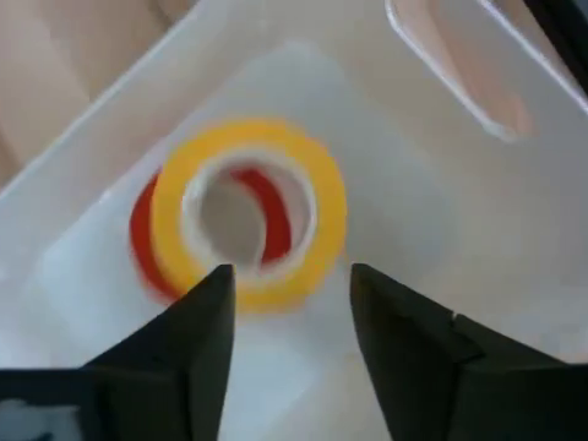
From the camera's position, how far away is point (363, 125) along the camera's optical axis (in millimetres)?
180

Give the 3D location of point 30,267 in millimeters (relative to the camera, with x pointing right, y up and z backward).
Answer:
(-121, -22, -174)

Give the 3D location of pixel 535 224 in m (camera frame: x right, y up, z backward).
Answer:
(0.107, -0.002, -0.184)

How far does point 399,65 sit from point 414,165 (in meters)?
0.045

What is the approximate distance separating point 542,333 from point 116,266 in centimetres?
19.2

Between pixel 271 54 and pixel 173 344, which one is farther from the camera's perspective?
pixel 271 54

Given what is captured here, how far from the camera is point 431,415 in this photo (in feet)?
0.232

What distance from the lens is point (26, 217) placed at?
17.4 cm

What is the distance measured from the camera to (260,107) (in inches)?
6.99

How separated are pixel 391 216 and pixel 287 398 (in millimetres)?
93

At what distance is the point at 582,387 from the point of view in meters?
0.043

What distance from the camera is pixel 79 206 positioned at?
0.175 m

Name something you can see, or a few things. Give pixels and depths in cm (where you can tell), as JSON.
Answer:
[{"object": "yellow tape roll", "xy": [246, 210], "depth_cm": 17.4}, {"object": "red-orange roll", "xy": [146, 233]}]

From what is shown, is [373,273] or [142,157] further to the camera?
[142,157]

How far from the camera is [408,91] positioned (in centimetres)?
18.1

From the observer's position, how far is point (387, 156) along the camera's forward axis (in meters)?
0.180

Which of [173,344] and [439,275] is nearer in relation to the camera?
[173,344]

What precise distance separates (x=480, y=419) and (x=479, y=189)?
142mm
